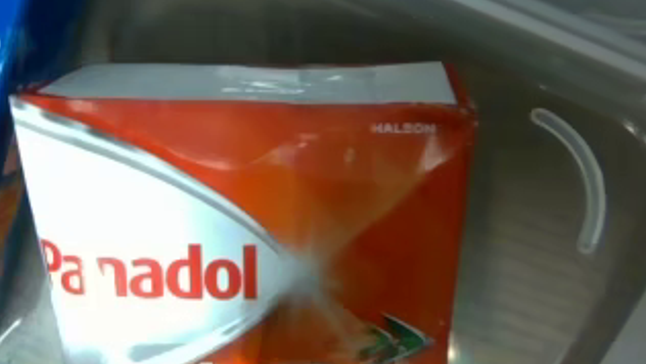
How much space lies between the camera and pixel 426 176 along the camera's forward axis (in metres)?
0.108

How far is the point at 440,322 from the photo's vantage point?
116 mm

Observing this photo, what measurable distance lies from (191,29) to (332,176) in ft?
0.159

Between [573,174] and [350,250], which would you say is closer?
[350,250]

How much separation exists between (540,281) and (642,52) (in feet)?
0.160

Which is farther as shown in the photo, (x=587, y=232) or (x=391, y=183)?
(x=587, y=232)

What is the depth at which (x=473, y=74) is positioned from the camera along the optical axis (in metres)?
0.133

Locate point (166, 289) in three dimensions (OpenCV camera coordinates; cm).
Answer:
(-2.7, 1.8, 11.0)

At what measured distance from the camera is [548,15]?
0.130m

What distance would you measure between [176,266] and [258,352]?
0.068ft

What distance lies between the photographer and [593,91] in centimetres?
13.3

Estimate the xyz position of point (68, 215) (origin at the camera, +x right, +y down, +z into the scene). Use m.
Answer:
(-0.042, 0.006, 0.106)

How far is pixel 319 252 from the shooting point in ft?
0.361

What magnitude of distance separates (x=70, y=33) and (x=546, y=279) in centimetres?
11.0

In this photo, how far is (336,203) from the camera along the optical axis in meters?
0.108

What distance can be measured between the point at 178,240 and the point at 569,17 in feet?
0.272

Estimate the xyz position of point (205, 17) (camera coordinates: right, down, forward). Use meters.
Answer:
(-0.024, -0.033, 0.132)

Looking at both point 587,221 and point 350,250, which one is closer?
point 350,250

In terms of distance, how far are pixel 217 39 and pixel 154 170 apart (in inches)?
1.56

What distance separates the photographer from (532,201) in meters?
0.140

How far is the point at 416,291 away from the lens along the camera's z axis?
11.4 cm
